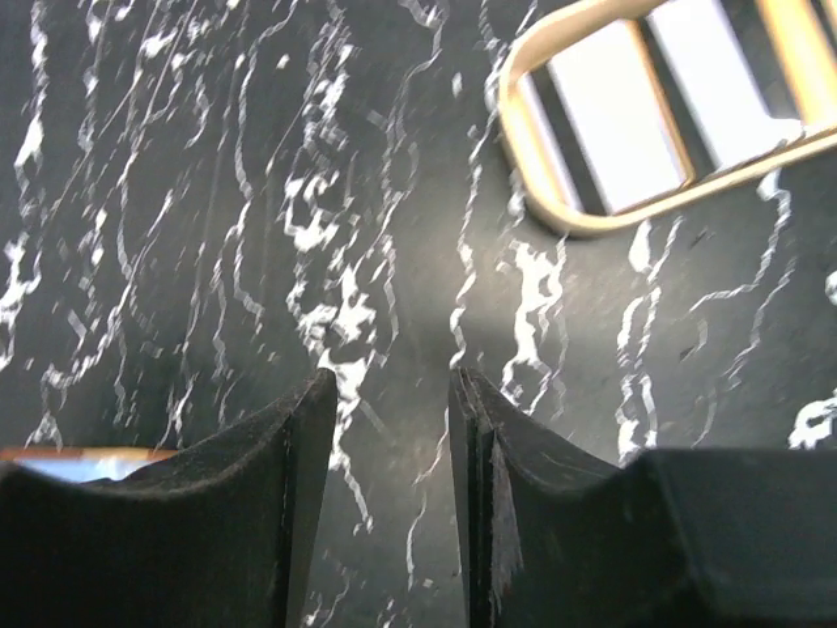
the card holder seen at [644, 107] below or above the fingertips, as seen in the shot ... above
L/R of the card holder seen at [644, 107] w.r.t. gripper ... right
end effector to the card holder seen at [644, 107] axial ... 0.145 meters
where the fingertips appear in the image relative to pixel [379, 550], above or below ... above
